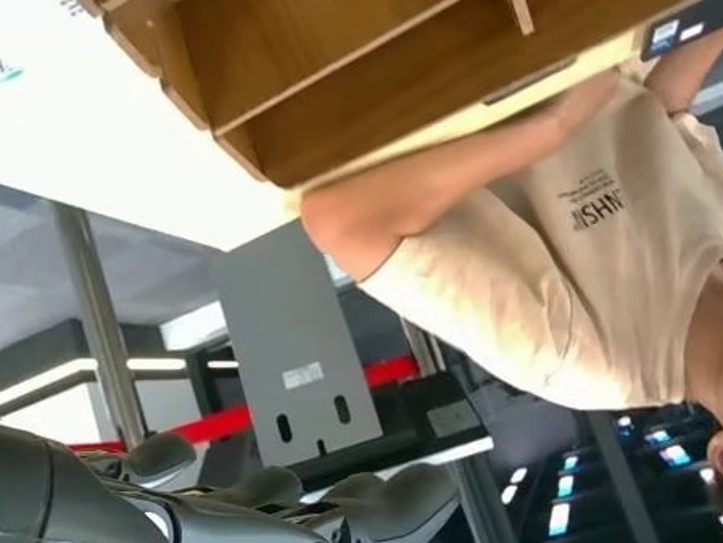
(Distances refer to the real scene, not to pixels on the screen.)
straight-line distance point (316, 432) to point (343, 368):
11 cm
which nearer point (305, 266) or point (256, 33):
point (256, 33)
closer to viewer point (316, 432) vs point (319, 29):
point (319, 29)
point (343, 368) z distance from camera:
112 cm
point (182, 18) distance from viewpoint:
23 cm
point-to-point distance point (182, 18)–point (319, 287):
94 cm
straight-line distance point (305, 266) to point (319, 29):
97 cm
